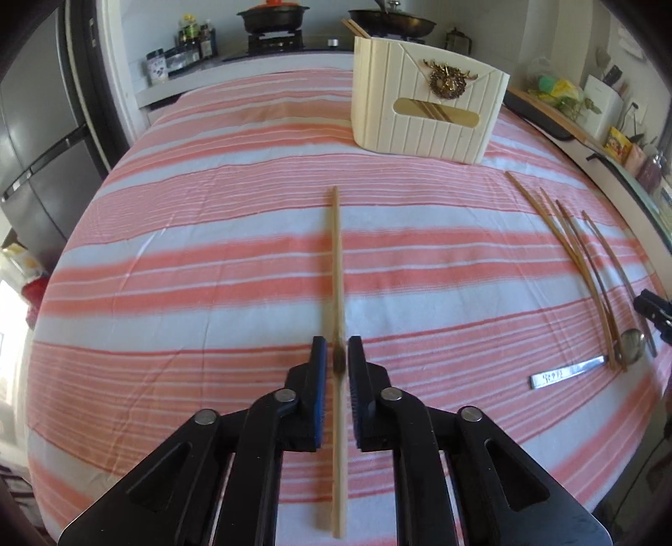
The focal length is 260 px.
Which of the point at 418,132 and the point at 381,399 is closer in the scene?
the point at 381,399

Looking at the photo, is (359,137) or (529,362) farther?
(359,137)

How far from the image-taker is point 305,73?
1.578 feet

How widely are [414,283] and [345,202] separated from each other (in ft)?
0.282

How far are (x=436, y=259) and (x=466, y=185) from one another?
11.6 cm

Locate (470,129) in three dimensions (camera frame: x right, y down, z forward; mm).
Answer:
(146, -158, 214)

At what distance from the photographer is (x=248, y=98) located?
0.364m

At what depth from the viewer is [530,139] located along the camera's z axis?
0.351 meters

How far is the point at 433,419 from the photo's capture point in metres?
0.068

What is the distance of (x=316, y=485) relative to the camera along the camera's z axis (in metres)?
0.091

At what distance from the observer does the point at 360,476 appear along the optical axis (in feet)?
0.308

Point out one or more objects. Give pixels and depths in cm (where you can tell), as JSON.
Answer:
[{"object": "cream utensil holder", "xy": [424, 114], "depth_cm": 20.8}, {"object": "wooden chopstick", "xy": [336, 252], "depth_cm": 16.7}, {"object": "fridge", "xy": [38, 139]}, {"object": "metal spoon", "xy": [583, 367]}]

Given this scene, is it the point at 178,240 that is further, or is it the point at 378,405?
the point at 178,240

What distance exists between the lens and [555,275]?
165 millimetres

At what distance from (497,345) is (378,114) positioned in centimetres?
22.4

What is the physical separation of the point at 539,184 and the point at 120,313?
46.7 centimetres

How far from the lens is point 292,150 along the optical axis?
9.58 inches

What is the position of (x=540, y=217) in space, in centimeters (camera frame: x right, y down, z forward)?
(22.5, -6.6, 20.9)
